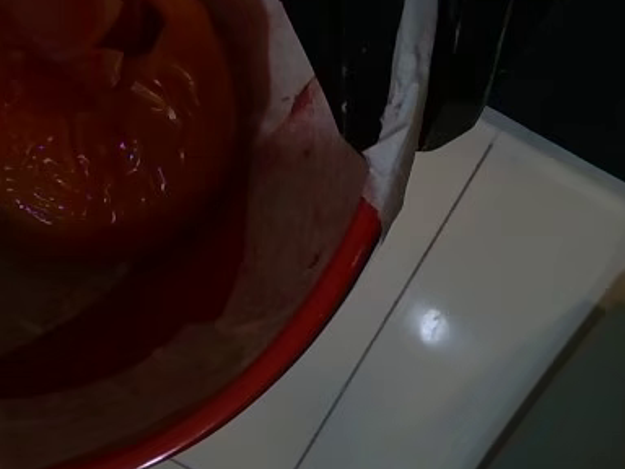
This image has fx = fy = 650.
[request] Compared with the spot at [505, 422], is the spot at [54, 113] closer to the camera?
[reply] yes
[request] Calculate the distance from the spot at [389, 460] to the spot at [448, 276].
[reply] approx. 26.4cm
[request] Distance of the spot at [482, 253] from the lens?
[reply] approx. 74.6cm
